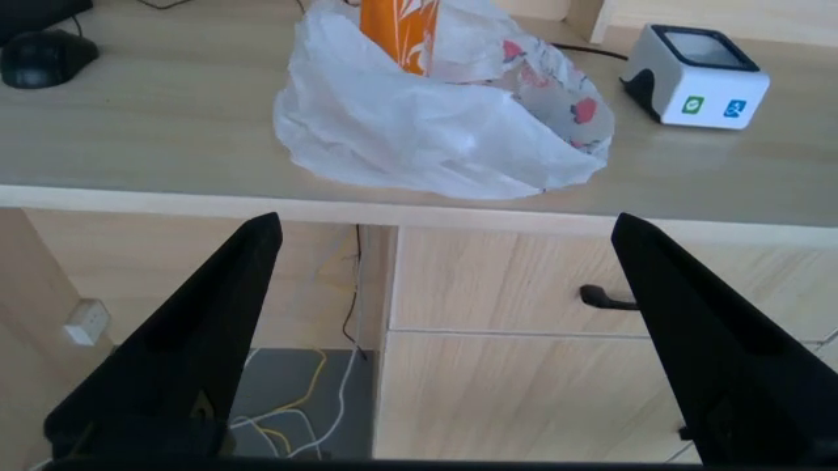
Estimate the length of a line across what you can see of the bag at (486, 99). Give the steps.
Actual size ≈ 28.4 cm
Opposite edges: (275, 99), (601, 99)
Apparent size = 601 - 275 = 326 px
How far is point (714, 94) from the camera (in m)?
0.424
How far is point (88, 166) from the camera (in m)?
0.296
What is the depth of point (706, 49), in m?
0.450
